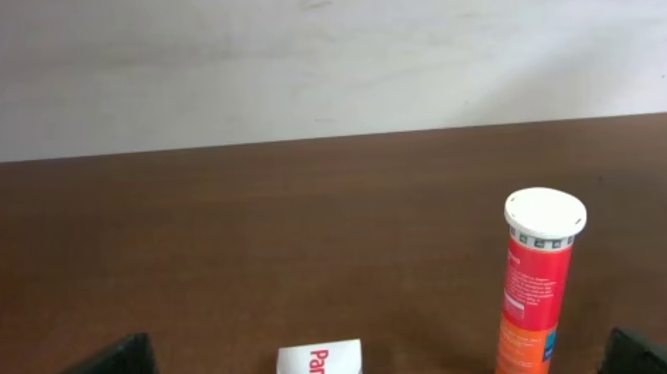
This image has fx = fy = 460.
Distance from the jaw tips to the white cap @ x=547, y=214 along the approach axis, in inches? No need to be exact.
About 4 in
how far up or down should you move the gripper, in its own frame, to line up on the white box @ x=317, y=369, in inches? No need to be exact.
Down: 5 in
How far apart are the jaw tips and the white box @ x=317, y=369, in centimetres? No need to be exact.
About 18 cm
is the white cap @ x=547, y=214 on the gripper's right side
Yes
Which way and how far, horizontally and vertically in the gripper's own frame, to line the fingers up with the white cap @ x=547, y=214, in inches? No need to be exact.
Right: 3 in and down: 1 in
